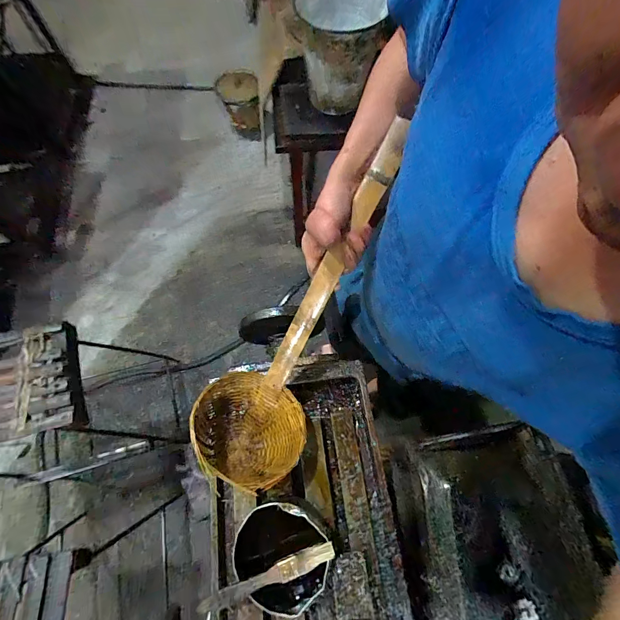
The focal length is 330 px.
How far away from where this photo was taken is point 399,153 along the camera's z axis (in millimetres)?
370

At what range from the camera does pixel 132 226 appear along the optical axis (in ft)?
5.767

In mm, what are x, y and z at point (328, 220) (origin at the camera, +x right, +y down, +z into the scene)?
(20, -100, 364)

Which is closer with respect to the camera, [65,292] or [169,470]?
[169,470]

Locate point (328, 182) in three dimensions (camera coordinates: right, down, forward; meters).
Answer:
(0.022, -0.150, 0.385)

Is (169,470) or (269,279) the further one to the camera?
(269,279)

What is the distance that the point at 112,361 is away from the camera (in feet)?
4.270

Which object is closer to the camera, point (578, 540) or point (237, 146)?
point (578, 540)

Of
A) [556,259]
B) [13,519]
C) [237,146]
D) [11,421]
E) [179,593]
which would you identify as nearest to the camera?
[556,259]

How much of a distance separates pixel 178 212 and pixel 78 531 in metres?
1.399

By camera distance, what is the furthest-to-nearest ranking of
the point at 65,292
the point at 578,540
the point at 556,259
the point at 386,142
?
the point at 65,292
the point at 578,540
the point at 386,142
the point at 556,259

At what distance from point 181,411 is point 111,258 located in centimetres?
78.5

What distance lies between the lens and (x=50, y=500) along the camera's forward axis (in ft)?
3.871

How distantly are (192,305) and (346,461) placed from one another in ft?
3.947

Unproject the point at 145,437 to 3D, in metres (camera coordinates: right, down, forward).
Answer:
(-0.510, 0.396, 1.014)

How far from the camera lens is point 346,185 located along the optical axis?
386 millimetres

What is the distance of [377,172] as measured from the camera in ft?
1.236

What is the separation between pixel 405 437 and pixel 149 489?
99.1 centimetres

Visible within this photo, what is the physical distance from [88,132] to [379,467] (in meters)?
2.018

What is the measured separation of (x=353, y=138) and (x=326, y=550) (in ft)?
1.549

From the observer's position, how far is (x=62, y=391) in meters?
0.689

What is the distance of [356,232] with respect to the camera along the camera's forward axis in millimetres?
382

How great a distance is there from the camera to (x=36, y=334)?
0.722m
